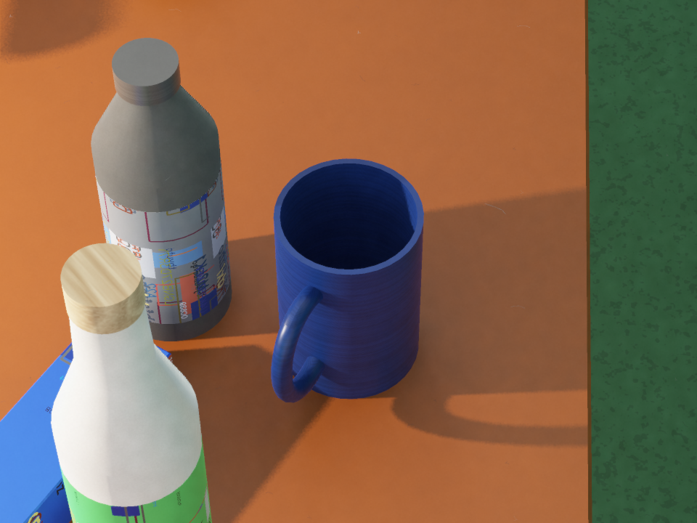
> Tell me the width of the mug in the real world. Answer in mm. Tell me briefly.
Just about 68 millimeters.
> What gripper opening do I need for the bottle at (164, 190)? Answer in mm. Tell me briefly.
roughly 58 millimeters
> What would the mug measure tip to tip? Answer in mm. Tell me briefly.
Roughly 122 millimeters.
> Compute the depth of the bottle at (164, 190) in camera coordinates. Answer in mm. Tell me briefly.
897 millimeters or so.
